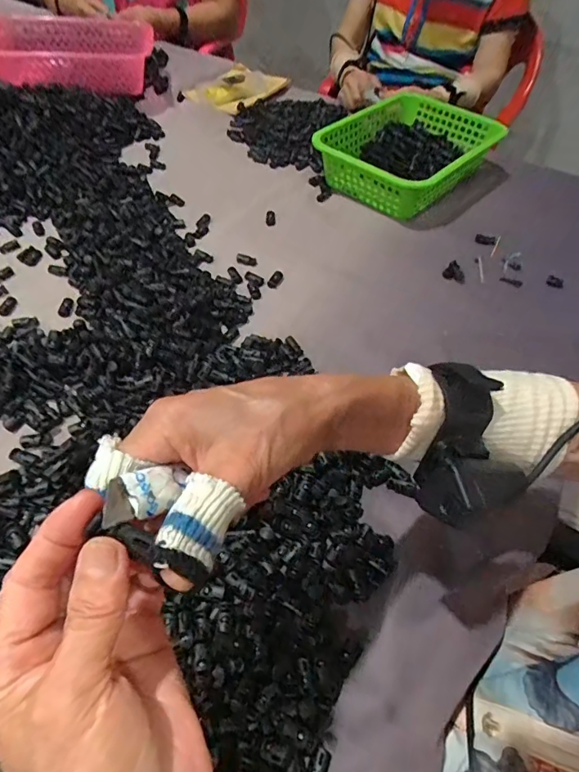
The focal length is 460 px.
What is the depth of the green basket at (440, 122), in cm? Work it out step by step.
Edges: (336, 192), (491, 118)
Physical size ≈ 28.9 cm
Size in pixels = √((491 − 336)² + (192 − 118)²) = 172 px
Distance = focal length × physical size / size in pixels = 460 × 28.9 / 172 = 77.3 cm
